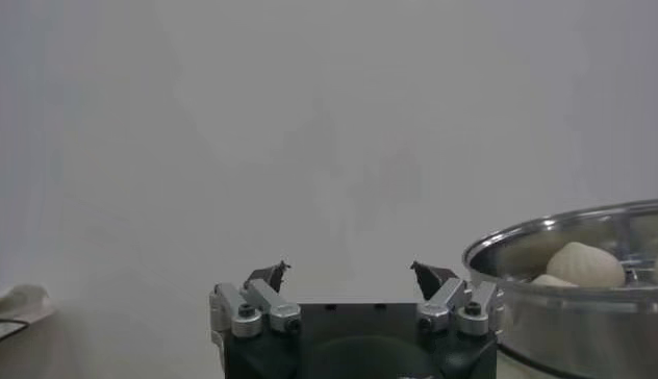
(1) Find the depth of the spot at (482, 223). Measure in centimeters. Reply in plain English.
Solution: Roughly 63.5 centimeters.
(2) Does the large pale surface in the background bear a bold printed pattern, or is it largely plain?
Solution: The surface is largely plain, with only faint, subtle variations in tone.
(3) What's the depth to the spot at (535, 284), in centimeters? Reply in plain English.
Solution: 27.3 centimeters or so.
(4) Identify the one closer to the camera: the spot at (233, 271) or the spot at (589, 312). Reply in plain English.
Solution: The nearer one is the spot at (589, 312).
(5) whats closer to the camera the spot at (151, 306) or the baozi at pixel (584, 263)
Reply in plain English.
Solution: Pretty sure it's the baozi at pixel (584, 263).
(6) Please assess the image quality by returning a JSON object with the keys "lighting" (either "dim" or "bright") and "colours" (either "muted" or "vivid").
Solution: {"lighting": "dim", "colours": "muted"}
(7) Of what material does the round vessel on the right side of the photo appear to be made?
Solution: It appears to be made of shiny metal, possibly stainless steel.
